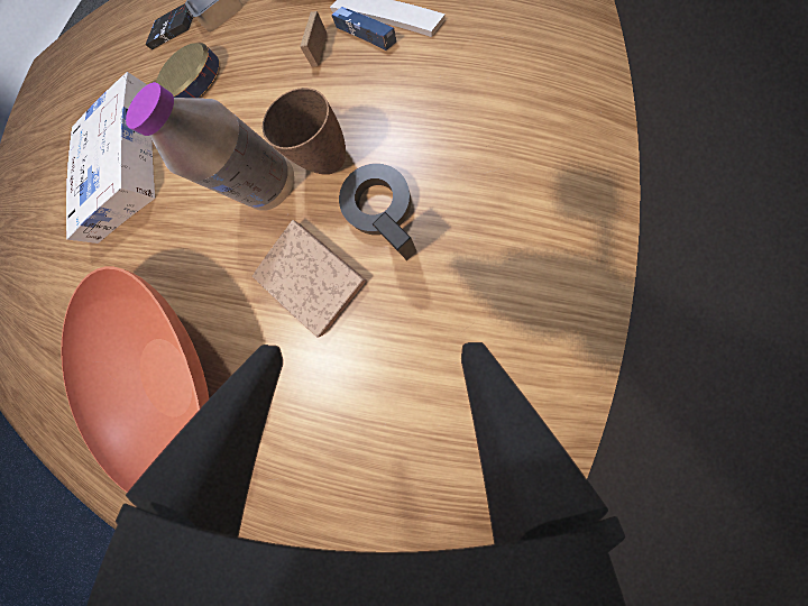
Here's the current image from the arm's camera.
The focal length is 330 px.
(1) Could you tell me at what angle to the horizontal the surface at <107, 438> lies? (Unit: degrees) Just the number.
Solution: 54
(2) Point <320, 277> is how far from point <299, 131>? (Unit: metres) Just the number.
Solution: 0.130
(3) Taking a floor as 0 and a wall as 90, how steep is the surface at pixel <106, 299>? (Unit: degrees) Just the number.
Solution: 49
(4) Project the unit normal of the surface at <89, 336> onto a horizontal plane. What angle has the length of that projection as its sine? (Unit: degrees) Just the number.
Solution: 50
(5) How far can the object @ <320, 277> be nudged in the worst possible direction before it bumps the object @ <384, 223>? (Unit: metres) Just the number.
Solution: 0.036
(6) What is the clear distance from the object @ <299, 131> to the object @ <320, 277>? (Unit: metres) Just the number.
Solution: 0.045
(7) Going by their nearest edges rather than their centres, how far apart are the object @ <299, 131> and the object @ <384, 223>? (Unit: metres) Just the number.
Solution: 0.072
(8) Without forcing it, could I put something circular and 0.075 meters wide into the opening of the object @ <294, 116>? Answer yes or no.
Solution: No.
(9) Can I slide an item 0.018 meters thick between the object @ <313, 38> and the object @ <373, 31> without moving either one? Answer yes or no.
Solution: No.
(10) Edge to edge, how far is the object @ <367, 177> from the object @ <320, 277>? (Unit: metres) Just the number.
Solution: 0.029
